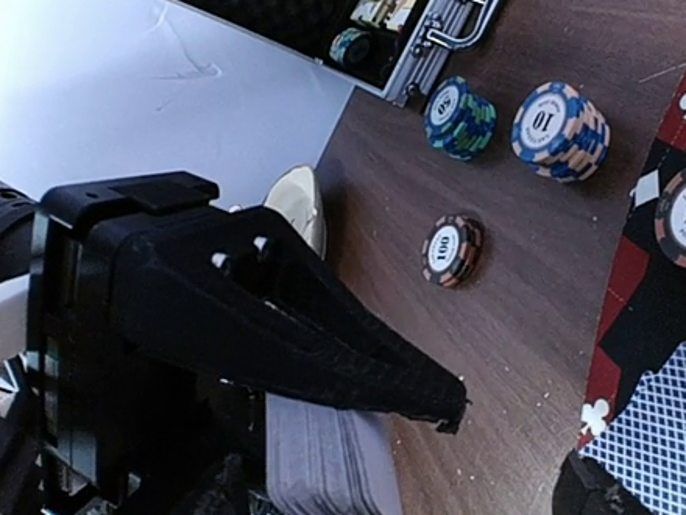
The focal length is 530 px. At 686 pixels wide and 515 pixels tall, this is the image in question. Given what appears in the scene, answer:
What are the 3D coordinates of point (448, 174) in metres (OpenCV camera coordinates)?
(0.066, -0.052, 0.326)

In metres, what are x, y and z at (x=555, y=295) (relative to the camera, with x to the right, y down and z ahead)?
(0.094, 0.018, 0.222)

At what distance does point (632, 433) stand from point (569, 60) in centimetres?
19.0

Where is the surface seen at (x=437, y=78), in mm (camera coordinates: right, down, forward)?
(68, -131, 369)

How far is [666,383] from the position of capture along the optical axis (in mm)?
157

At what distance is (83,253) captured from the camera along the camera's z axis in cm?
10.3

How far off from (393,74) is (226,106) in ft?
0.869

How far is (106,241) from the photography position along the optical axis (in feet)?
0.331

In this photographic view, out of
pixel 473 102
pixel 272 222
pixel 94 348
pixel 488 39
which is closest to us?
pixel 94 348

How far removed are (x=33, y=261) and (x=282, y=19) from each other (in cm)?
47.2

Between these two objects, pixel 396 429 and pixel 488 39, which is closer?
pixel 396 429

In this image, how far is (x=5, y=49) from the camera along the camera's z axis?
1.489 feet

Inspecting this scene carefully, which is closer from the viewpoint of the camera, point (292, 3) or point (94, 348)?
point (94, 348)

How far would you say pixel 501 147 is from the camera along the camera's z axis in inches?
11.22

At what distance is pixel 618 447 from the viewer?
0.167 meters

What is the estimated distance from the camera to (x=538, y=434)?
209 millimetres

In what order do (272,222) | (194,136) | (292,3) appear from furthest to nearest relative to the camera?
(194,136)
(292,3)
(272,222)

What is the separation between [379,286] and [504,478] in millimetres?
172

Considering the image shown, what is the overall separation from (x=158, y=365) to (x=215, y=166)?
0.486 m

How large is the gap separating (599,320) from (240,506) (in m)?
0.163

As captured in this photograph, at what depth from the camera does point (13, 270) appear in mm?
127

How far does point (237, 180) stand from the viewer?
60.7 centimetres
